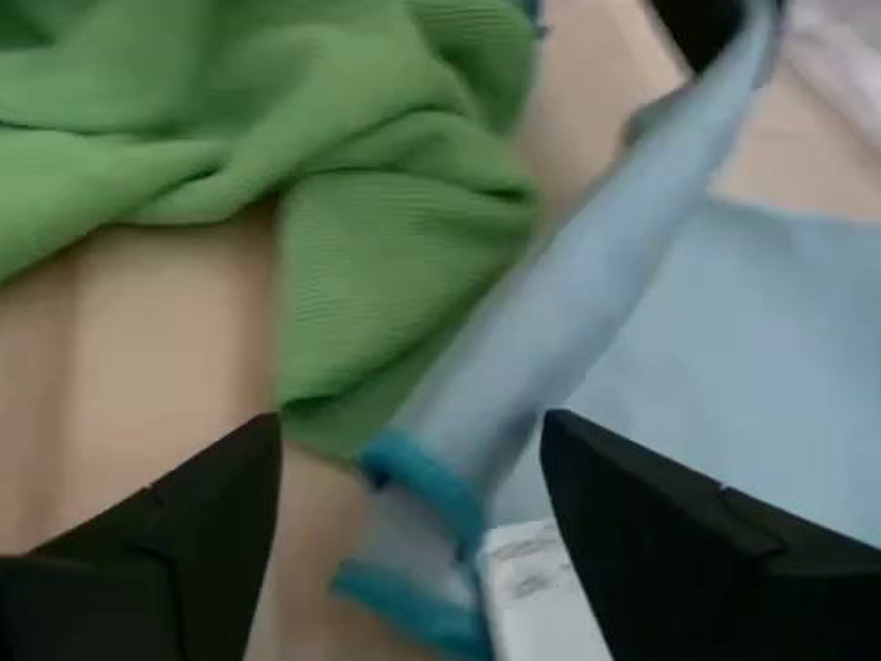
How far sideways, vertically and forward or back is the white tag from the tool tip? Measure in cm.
3.1 right, 4.9 down, 0.2 forward
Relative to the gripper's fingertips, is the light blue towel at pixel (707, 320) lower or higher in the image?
higher
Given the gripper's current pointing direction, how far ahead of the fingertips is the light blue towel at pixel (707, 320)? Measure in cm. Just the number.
8.6
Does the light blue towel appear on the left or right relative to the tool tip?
right
